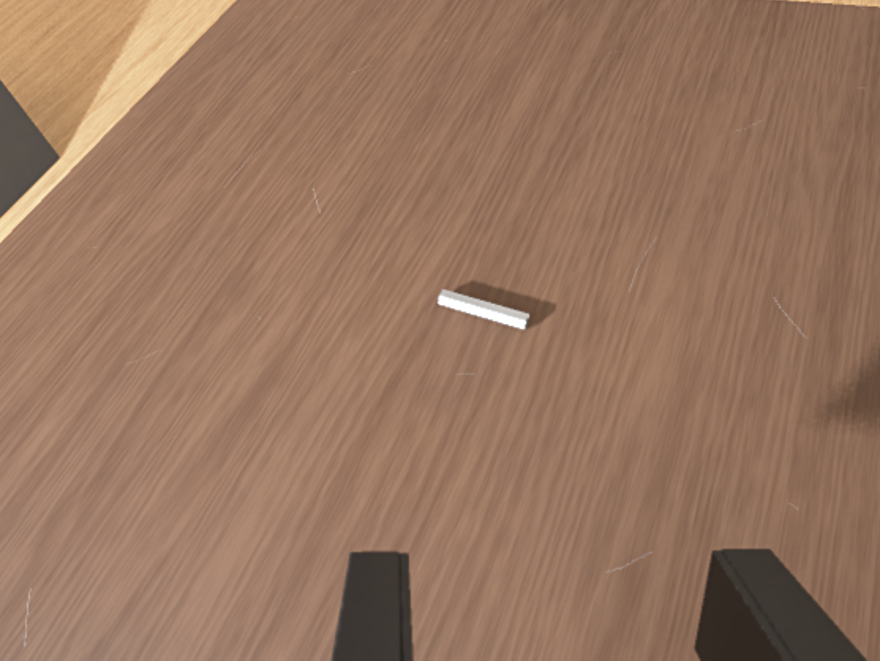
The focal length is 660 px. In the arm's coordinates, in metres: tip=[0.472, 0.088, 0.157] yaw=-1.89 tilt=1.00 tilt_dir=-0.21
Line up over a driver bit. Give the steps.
Driver bit: at (485, 309)
Where the gripper would land if lowered straight down: (550, 652)
Gap right in the image ≈ -0.005 m
Gap up in the image ≈ 0.096 m
Image right, in the arm's axes = (cos(yaw), sin(yaw)) = (cos(-1.89), sin(-1.89)) = (-0.314, -0.949)
Image up, in the arm's axes = (-sin(yaw), cos(yaw)) = (0.949, -0.314)
Move = gap right × image right + gap up × image up = -0.005 × (-0.314, -0.949) + 0.096 × (0.949, -0.314) = (0.093, -0.025) m
Target = tip + move = (0.472, 0.088) + (0.093, -0.025) = (0.565, 0.063) m
Distance to move = √(0.093² + (-0.025)²) = 0.096 m
Lined up to begin with (within 0.02 m)? 0.096 ≥ 0.02, so no
